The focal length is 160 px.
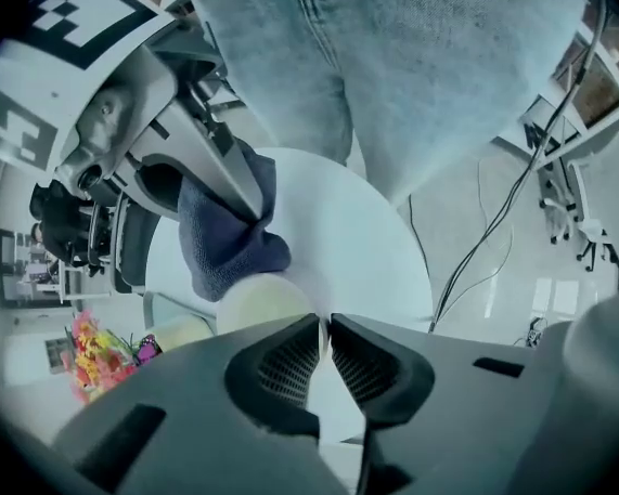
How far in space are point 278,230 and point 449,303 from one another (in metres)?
1.00

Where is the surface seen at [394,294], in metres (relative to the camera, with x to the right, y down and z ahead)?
(0.092, 0.053, 0.165)

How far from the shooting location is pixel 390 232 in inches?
6.66

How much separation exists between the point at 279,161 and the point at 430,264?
883 mm

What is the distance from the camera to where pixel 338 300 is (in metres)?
0.18

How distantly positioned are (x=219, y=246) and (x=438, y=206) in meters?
1.02

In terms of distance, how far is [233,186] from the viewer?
0.289 feet

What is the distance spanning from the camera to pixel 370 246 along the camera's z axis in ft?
0.57

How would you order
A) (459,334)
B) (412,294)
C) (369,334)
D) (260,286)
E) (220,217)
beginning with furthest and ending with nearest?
(459,334)
(412,294)
(260,286)
(220,217)
(369,334)

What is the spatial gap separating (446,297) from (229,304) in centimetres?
100.9

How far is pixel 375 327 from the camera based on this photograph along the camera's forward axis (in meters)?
0.09

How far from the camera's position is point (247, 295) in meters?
0.12

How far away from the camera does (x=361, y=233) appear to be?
0.18 meters

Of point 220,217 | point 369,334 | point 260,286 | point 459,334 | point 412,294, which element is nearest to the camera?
point 369,334

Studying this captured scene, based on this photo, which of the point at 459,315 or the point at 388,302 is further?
the point at 459,315

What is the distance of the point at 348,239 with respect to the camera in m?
0.18

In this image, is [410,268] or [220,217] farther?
[410,268]

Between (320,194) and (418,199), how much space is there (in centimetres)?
83.6

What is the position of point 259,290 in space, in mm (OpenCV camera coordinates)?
(-38, 33, 121)

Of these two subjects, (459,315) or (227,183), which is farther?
(459,315)

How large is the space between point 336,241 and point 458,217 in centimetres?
96.0

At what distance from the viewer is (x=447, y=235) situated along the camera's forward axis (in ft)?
2.34

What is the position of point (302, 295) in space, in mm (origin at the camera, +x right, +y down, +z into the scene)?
(-5, 36, 120)
